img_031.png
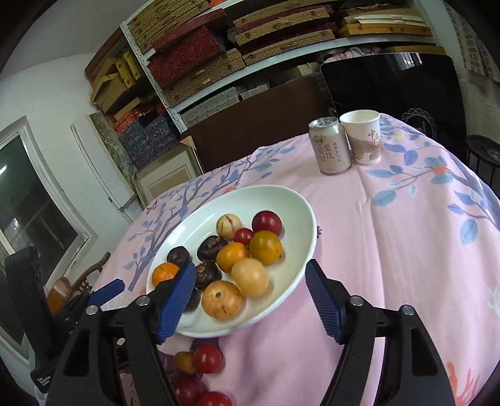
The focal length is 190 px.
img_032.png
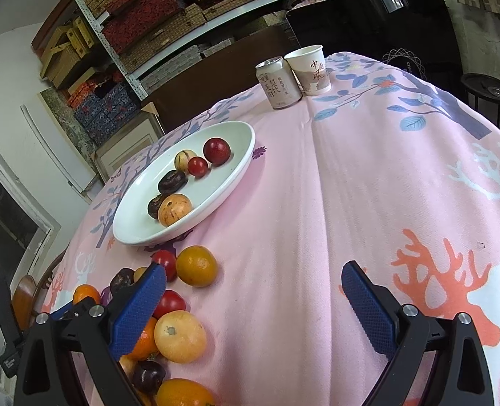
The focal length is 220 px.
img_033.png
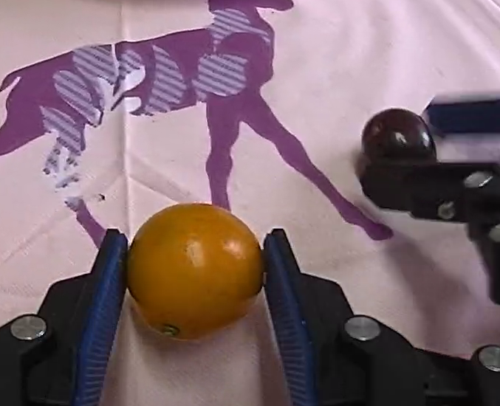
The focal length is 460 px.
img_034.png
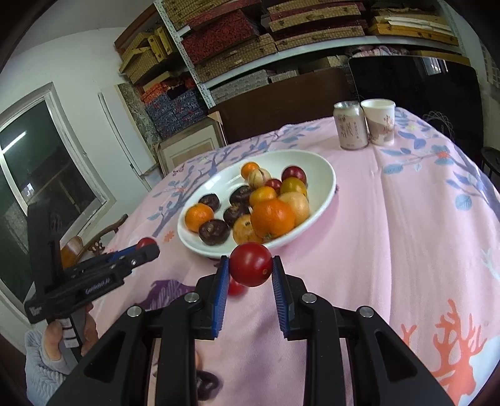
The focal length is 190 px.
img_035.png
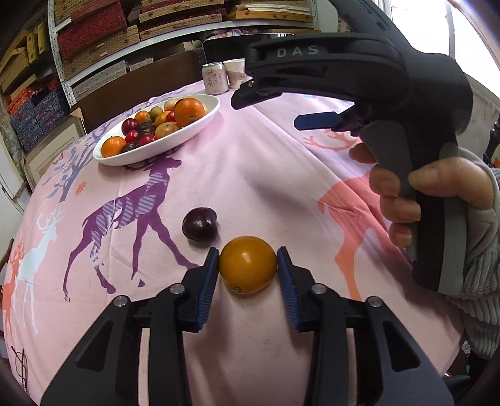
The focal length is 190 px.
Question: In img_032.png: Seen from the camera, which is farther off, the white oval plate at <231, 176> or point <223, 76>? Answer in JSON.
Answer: {"estimate": "point <223, 76>"}

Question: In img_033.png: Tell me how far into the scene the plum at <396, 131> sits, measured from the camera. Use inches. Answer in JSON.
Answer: {"estimate_in": 6.4}

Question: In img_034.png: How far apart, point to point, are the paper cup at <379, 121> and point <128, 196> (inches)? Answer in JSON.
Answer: {"estimate_in": 59.9}

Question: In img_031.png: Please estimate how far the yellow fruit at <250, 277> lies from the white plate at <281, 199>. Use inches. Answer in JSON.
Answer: {"estimate_in": 5.5}

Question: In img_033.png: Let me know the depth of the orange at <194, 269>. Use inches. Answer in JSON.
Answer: {"estimate_in": 4.3}

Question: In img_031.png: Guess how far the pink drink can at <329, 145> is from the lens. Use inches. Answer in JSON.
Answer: {"estimate_in": 11.0}

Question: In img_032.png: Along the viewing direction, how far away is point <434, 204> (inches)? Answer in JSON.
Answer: {"estimate_in": 5.0}

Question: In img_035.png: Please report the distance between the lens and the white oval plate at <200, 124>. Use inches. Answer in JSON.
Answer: {"estimate_in": 9.8}

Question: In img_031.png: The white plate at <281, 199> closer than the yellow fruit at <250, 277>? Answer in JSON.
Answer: {"estimate": false}

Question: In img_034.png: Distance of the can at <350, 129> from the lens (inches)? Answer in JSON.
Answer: {"estimate_in": 12.1}

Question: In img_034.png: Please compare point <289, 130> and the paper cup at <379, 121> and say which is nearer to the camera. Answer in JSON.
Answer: {"estimate": "paper cup at <379, 121>"}

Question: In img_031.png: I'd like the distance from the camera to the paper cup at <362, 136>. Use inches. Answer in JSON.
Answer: {"estimate_in": 9.9}

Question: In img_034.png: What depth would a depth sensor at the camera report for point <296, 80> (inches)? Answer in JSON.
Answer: {"estimate_in": 34.6}

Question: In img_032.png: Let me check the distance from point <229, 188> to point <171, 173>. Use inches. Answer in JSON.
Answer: {"estimate_in": 5.5}

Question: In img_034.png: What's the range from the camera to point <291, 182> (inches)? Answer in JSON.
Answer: {"estimate_in": 9.8}

